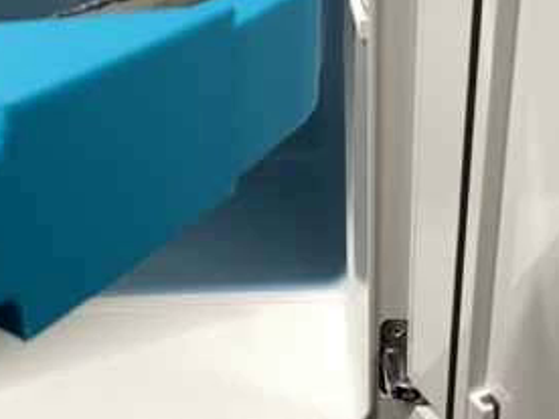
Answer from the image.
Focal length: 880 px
What is the distance between the camera and the spot at column 175, row 407? No need to be exact. Say it as you would aloud.
thirty-six centimetres
Do you think the spot at column 268, row 203 or the spot at column 440, row 373 is closer to the camera?
the spot at column 440, row 373
Give me the direct distance from the spot at column 555, row 13 to the spot at column 268, row 203. No need to be exact. Say it as you would aloud.
twenty-eight centimetres
So how far away from us is the spot at column 505, row 229 in this picture? No need to be exact. Say it as you would aloud.
twenty-five centimetres
depth of the spot at column 555, row 13
No need to be exact. Say it as you would aloud.
twenty centimetres
Find the depth of the spot at column 112, row 294. No need to be exact. Say it as you would aloud.
forty-two centimetres
How far does the spot at column 94, row 407 lie from the point of view of this shot? No need to be exact. Say it as you would aloud.
thirty-seven centimetres
